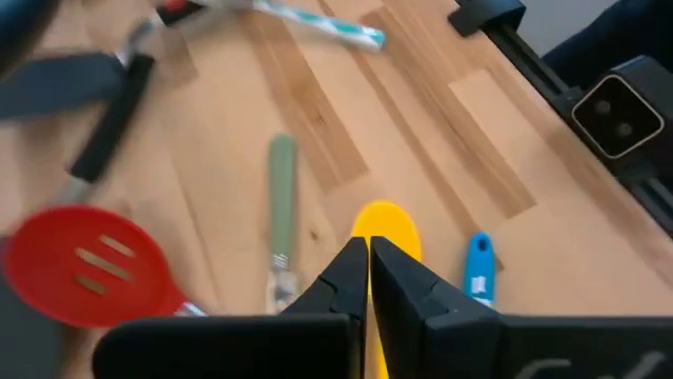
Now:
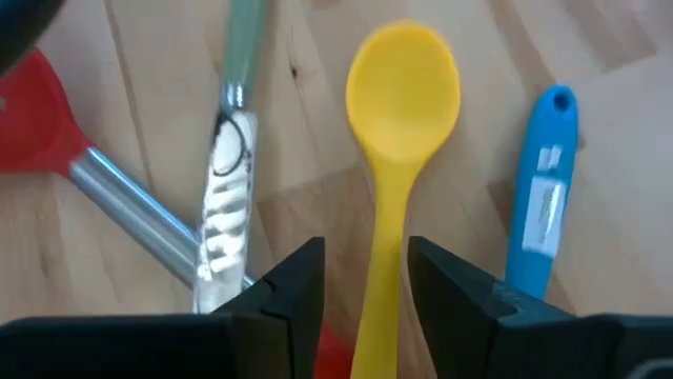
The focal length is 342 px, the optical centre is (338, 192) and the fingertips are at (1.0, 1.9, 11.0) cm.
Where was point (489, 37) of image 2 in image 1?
[435, 204]
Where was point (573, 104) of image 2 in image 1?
[490, 245]
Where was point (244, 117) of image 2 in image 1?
[288, 275]
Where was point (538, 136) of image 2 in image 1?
[471, 268]
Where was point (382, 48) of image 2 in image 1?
[370, 216]
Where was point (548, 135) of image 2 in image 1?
[476, 268]
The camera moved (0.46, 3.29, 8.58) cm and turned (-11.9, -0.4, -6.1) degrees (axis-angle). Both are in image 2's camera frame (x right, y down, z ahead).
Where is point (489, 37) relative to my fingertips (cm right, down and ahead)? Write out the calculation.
Same point in image 1: (435, 204)
Lens distortion: small
Corrected for the turn = (435, 204) rotated by (11.9, 0.4, 6.1) degrees = (441, 143)
Disparity in y = 143 - 37 = 106 px
Pixels from centre = 143 - 192 = -49 px
Depth = (focal length * move down - pixels from centre * move ahead) / disparity = (342 * 3.29 - (-49) * 8.58) / 106 = (1125.18 - (-420.42)) / 106 = 1545.6 / 106 = 14.6 cm
Right of the camera = (x - centre x) * depth / focal length = (489 - 338) * 14.6 / 342 = 6.4 cm
Down from the camera = (y - centre y) * depth / focal length = (37 - 192) * 14.6 / 342 = -6.6 cm
From the fingertips = (right, down, depth) - fingertips = (6.4, -6.6, 14.6) - (1.0, 1.9, 11.0) = (5.4, -8.5, 3.6) cm
Between the fingers? no
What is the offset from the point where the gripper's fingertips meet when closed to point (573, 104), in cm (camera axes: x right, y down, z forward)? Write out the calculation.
Same point in image 1: (490, 245)
Lens distortion: small
Corrected for the turn = (490, 245) rotated by (11.9, 0.4, 6.1) degrees = (488, 189)
Disparity in x = 488 - 573 = -85 px
Pixels from centre = 488 - 338 = 150 px
Depth = (focal length * move right - pixels from centre * move ahead) / disparity = (342 * 0.46 - 150 * 8.58) / (-85) = (157.32 - 1287) / (-85) = -1129.68 / (-85) = 13.3 cm
Right of the camera: about 9.3 cm
Down from the camera: about -3.5 cm
From the fingertips = (right, down, depth) - fingertips = (9.3, -3.5, 13.3) - (1.0, 1.9, 11.0) = (8.3, -5.4, 2.3) cm
Between the fingers? no
